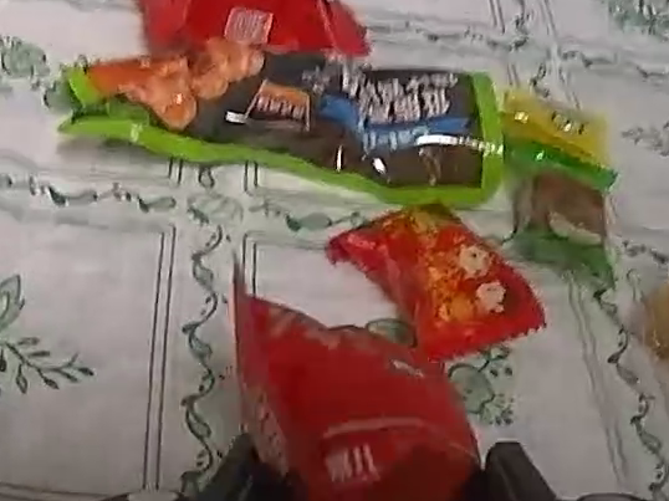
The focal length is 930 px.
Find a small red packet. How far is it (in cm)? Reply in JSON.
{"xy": [440, 276], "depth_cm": 20.4}
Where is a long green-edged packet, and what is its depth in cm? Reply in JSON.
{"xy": [285, 121], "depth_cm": 22.6}
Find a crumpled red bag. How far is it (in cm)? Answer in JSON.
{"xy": [241, 9], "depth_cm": 25.2}
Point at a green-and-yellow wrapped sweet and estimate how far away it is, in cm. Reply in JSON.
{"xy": [558, 189], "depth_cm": 23.7}
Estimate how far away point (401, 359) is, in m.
0.139
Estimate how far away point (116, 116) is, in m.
0.212
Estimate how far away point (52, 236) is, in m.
0.204
